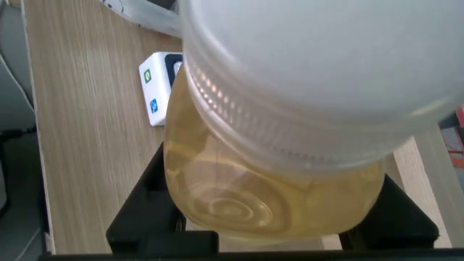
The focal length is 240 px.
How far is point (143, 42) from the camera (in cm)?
38.0
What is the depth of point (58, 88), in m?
0.288
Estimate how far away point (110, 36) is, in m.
0.347
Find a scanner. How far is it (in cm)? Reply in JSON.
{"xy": [159, 86], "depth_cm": 32.5}
